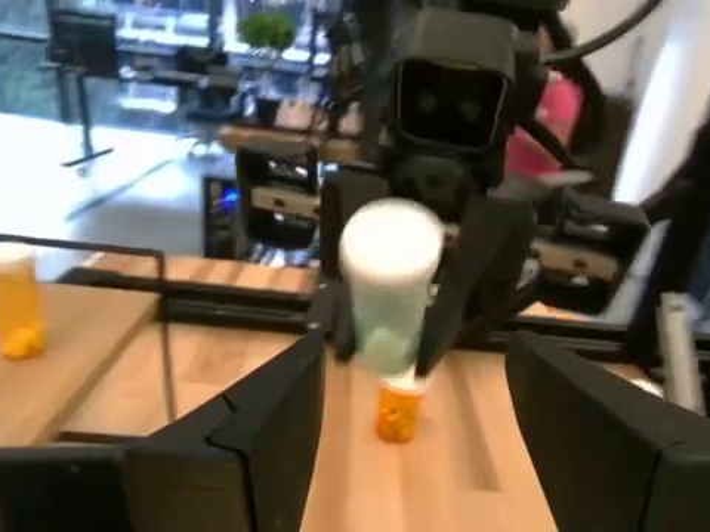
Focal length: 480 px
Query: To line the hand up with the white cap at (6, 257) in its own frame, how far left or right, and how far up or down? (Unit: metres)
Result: left: 0.198 m / down: 0.022 m
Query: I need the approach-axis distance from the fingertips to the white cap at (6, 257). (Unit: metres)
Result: 0.134 m
